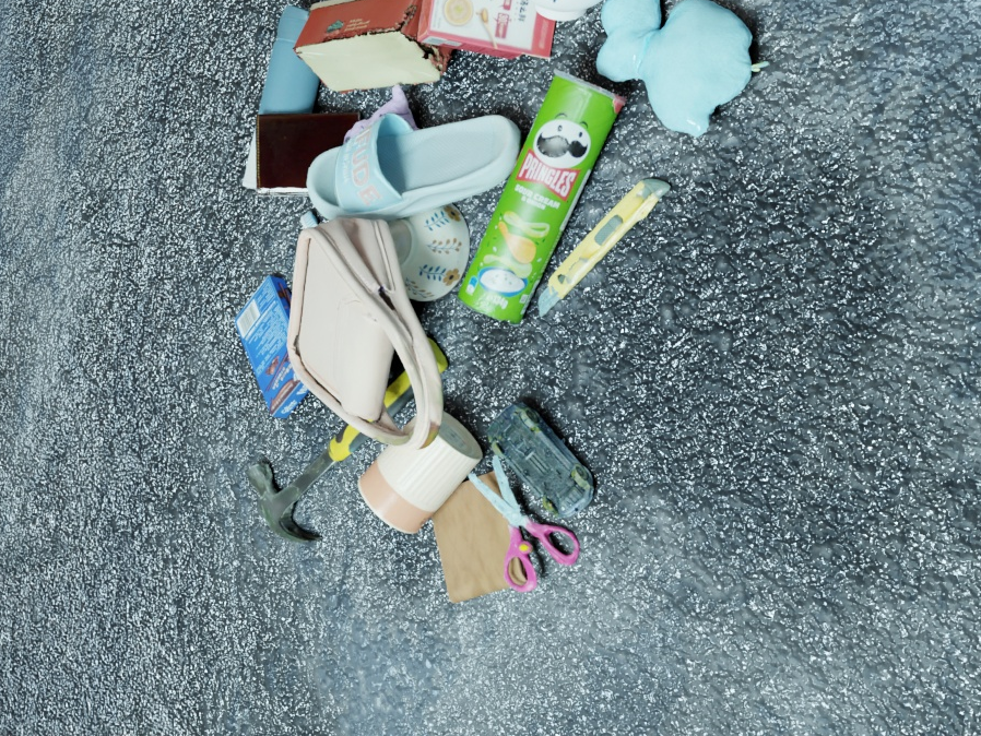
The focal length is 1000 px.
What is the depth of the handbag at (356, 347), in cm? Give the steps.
Opposite edges: (334, 218), (416, 448)
True size parallel to the image plane ≈ 23.9 cm
Size in pixels = sqrt((416 - 334)^2 + (448 - 218)^2) = 244 px
Depth = focal length * true size / size in pixels = 1000 * 23.9 / 244 = 98.0 cm
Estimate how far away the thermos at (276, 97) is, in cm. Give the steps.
Opposite edges: (298, 6), (271, 192)
True size parallel to the image plane ≈ 22.3 cm
Size in pixels = sqrt((298 - 271)^2 + (192 - 6)^2) = 188 px
Depth = focal length * true size / size in pixels = 1000 * 22.3 / 188 = 118.6 cm
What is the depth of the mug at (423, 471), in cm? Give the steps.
Opposite edges: (464, 426), (377, 516)
True size parallel to the image plane ≈ 13.0 cm
Size in pixels = sqrt((464 - 377)^2 + (516 - 426)^2) = 125 px
Depth = focal length * true size / size in pixels = 1000 * 13.0 / 125 = 104.0 cm
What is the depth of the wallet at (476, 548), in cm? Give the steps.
Opposite edges: (463, 482), (487, 594)
True size parallel to the image plane ≈ 11.7 cm
Size in pixels = sqrt((487 - 463)^2 + (594 - 482)^2) = 115 px
Depth = focal length * true size / size in pixels = 1000 * 11.7 / 115 = 101.7 cm
